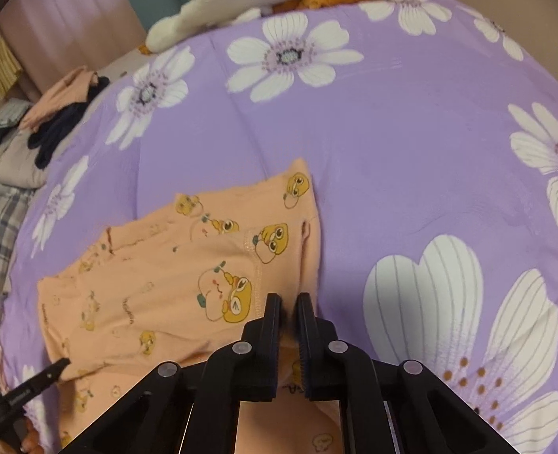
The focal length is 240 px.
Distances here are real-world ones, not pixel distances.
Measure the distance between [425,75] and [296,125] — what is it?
207 mm

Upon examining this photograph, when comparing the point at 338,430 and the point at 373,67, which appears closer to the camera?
the point at 338,430

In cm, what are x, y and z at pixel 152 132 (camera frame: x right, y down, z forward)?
(-20.8, -15.6, 34.2)

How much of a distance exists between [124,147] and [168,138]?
12.9 centimetres

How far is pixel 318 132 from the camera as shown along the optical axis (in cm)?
22.8

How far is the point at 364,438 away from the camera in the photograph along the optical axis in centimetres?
3.7

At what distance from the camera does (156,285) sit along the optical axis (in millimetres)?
177

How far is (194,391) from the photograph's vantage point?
0.062 metres

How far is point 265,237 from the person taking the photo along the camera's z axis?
0.550ft

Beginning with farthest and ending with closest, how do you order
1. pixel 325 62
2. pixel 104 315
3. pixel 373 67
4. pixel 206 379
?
1. pixel 325 62
2. pixel 373 67
3. pixel 104 315
4. pixel 206 379

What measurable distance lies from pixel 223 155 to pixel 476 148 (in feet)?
0.851

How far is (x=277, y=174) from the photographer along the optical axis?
0.212 meters

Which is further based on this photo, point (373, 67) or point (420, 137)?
point (373, 67)

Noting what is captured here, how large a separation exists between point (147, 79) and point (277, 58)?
28.4 centimetres

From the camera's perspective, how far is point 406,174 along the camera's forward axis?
0.176 meters

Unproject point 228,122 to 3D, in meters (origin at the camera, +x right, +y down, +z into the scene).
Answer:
(-0.063, -0.131, 0.282)

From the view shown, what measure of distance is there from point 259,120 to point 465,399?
0.317m

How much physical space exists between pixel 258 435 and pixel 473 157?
0.899 ft

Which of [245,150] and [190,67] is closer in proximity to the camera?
[245,150]

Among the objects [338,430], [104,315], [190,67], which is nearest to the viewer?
[338,430]

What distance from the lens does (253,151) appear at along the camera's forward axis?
238mm

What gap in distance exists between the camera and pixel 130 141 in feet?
1.195

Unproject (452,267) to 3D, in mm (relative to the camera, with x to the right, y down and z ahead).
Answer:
(114, 25, 130)
